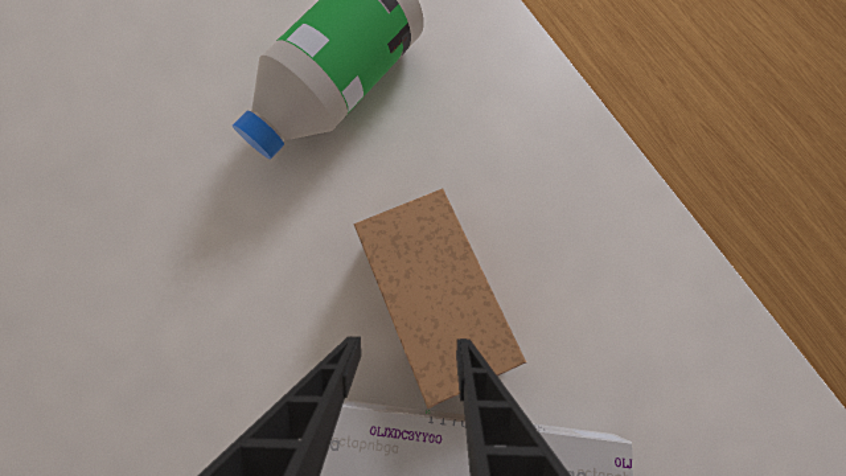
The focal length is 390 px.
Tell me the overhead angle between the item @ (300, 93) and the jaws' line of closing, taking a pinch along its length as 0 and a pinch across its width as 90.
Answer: 54°
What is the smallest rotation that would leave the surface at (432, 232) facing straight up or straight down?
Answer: 0°
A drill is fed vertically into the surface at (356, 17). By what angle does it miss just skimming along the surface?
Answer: 67°
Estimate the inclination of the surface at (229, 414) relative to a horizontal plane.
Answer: 0°
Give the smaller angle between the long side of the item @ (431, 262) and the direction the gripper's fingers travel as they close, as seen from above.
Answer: 65°
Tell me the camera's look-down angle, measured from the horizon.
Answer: 74°
